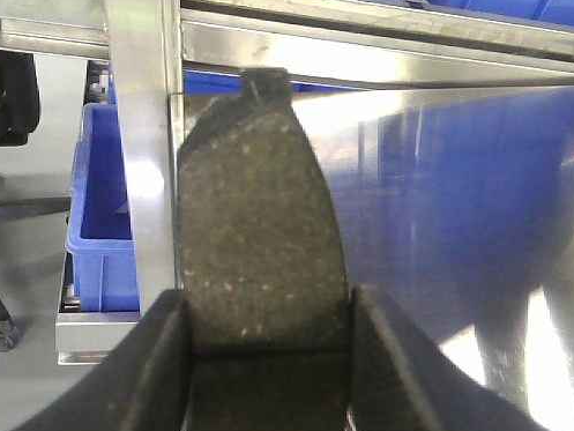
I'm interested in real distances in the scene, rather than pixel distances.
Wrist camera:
The estimated distance from the spot at (401, 396) to the spot at (230, 143) is 54 mm.
Of the spot at (112, 57) and the spot at (157, 376), the one sitting further away is the spot at (112, 57).
In this image, the depth of the spot at (401, 396) is roughly 90 mm.
The distance from the spot at (139, 176) to the spot at (157, 376) is 535 mm.
From the look of it, the spot at (230, 143) is 110 mm from the camera.
The real-world distance between the spot at (262, 320) and the spot at (169, 22) is approximately 440 mm.
When the spot at (169, 22) and the spot at (262, 320) are compared by camera distance, the farther is the spot at (169, 22).
